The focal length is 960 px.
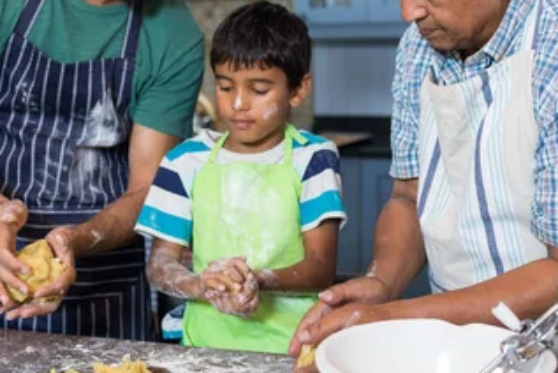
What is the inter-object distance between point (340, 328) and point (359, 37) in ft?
9.69

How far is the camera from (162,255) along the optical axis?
6.06ft

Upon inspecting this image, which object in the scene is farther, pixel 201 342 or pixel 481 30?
pixel 201 342

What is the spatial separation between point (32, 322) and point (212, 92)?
2.83 metres

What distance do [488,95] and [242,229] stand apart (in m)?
0.59

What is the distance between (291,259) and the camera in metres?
1.86

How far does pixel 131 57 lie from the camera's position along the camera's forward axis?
6.52 ft

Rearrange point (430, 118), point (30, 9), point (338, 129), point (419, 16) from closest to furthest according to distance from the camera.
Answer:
point (419, 16)
point (430, 118)
point (30, 9)
point (338, 129)

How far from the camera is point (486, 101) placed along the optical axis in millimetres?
1474

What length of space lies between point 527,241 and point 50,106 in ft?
3.27

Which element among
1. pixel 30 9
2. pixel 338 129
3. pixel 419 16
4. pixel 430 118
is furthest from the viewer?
pixel 338 129

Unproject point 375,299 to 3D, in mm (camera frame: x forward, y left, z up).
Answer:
(1521, -151, -178)

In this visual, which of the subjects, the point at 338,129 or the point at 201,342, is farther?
the point at 338,129

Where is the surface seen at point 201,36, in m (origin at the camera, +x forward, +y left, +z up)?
(2.08, 0.17, 0.33)

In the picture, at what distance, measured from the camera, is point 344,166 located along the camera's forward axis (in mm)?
3896

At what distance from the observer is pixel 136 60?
6.55ft

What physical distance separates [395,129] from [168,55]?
0.55 metres

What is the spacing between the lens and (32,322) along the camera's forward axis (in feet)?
6.39

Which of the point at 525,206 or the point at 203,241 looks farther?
the point at 203,241

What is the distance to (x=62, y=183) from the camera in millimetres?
1969

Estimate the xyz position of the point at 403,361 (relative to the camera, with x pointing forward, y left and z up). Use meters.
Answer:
(1.20, -0.15, -0.22)

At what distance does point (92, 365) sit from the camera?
55.8 inches

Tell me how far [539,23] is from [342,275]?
77.1 inches
